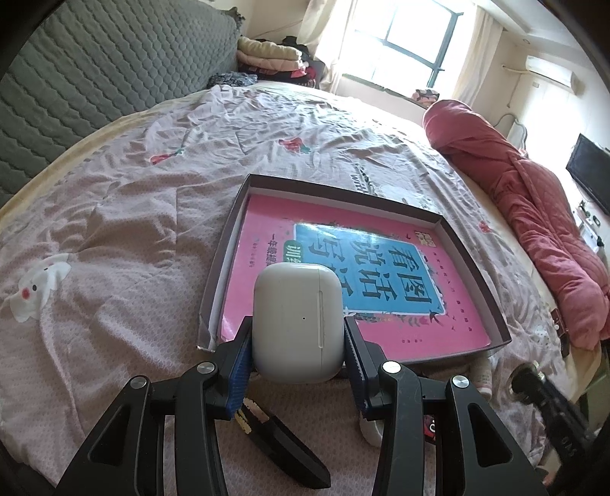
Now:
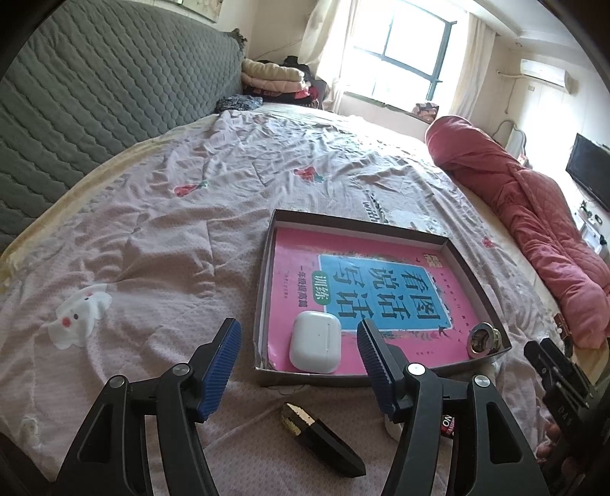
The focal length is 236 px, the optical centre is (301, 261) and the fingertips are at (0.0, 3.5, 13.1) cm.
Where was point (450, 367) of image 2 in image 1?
[442, 360]
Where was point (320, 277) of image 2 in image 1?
[294, 247]
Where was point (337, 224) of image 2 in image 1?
[319, 192]
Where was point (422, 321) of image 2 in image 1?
[411, 304]
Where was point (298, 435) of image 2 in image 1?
[248, 433]
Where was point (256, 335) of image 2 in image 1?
[205, 308]
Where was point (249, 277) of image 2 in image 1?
[212, 245]
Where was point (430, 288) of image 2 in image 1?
[421, 267]
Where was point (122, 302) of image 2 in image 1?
[79, 271]
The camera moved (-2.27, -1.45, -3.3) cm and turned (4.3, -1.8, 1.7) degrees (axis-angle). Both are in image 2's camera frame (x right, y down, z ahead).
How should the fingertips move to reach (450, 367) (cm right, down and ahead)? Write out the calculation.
Match in image 1: (442, 360)
Lens distortion: too large to triangulate
Depth ≈ 17.3 cm
Right of the camera ≈ 14.1 cm
Down from the camera ≈ 10.0 cm
From the fingertips = (right, down, depth) - fingertips = (14.1, 10.0, 17.3) - (0.0, 3.5, 13.1) = (14.1, 6.5, 4.2) cm
Between the fingers? no
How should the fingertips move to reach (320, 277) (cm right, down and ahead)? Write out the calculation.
Match in image 1: (294, 247)
Lens distortion: small
Corrected for the turn = (294, 247) rotated by (-4.3, 1.8, -1.7) degrees = (301, 265)
Disparity in x = 301 - 320 = -19 px
Pixels from centre = 301 - 301 = 0 px
Depth = (focal length × move right - pixels from centre × move ahead) / disparity = (236 × (-2.27) - 0 × (-3.3)) / (-19) = (-535.72 - 0) / (-19) = -535.72 / (-19) = 28.2 cm
Right of the camera = (x - centre x) × depth / focal length = (320 - 301) × 28.2 / 236 = 2.3 cm
Down from the camera = (y - centre y) × depth / focal length = (277 - 261) × 28.2 / 236 = 1.9 cm
From the fingertips = (right, down, depth) - fingertips = (2.3, 1.9, 28.2) - (0.0, 3.5, 13.1) = (2.3, -1.6, 15.1) cm
Between the fingers? no
